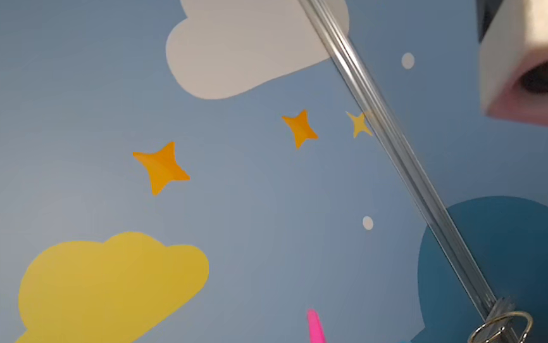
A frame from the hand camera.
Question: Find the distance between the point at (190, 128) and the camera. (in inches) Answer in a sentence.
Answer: From the viewpoint of this photo, the point at (190, 128) is 24.9 inches away.

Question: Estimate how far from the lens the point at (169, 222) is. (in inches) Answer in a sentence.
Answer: In this image, the depth of the point at (169, 222) is roughly 22.5 inches.

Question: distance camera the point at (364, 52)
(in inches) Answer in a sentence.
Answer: In this image, the depth of the point at (364, 52) is roughly 33.5 inches.

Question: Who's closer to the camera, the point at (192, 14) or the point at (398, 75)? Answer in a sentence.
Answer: In the depth comparison of the point at (192, 14) and the point at (398, 75), the closer one is the point at (192, 14).

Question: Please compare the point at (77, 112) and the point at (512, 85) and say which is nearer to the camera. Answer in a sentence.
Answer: Weighing the point at (77, 112) against the point at (512, 85) for camera distance, the nearer is the point at (512, 85).

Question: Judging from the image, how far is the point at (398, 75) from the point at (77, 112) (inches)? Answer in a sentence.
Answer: The segment joining the point at (398, 75) and the point at (77, 112) has a length of 20.6 inches.

